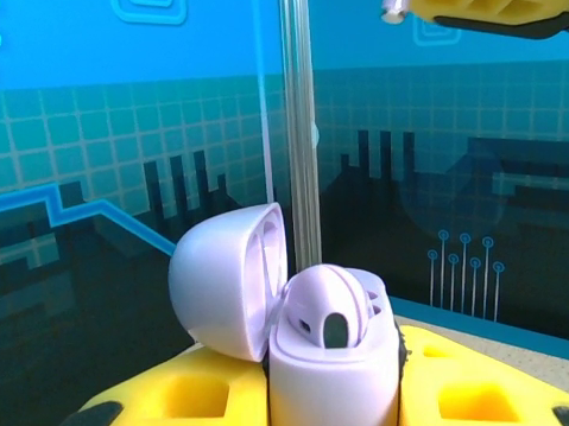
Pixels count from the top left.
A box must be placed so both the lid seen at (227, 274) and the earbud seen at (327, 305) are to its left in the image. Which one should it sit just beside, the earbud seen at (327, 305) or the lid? the earbud
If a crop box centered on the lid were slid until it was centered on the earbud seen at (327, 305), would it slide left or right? right
